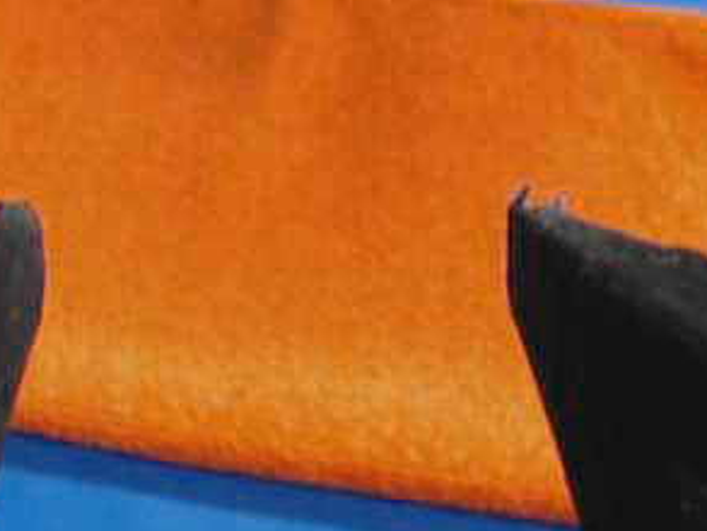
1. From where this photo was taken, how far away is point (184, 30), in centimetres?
around 41 centimetres
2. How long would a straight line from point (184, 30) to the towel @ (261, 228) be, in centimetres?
around 7 centimetres
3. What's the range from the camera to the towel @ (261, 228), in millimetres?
around 375 millimetres
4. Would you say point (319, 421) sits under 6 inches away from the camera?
no
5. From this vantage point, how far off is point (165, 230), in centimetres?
around 37 centimetres
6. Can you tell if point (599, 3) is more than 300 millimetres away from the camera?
yes
